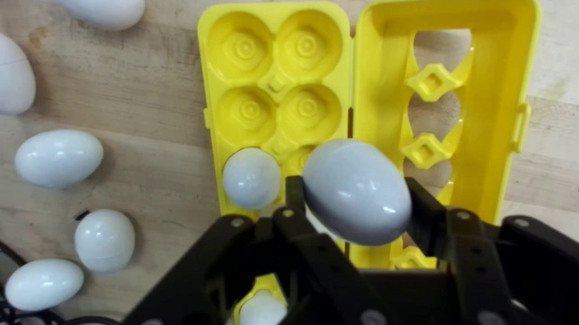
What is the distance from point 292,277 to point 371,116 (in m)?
0.189

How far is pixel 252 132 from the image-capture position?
271mm

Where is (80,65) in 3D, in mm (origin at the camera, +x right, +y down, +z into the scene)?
(-166, -77, 261)

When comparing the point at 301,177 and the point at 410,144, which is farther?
the point at 410,144

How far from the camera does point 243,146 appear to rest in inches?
10.32

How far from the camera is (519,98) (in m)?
0.193

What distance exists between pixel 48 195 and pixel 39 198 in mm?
10

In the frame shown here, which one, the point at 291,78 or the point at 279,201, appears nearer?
the point at 291,78

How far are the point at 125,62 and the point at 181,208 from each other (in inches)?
5.25

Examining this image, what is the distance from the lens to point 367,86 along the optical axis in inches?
9.84

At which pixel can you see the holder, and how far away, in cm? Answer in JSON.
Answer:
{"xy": [277, 84], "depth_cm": 23.3}

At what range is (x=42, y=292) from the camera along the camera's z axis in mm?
295

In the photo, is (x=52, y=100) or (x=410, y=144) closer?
(x=410, y=144)

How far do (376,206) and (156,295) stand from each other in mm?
90

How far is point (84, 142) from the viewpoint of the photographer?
0.847ft

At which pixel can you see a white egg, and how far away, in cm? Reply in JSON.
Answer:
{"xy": [348, 180], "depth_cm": 14.4}

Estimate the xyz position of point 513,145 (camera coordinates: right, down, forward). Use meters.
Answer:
(0.133, -0.011, 0.199)

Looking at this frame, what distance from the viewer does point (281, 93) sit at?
0.787 ft

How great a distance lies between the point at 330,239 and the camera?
0.332 ft
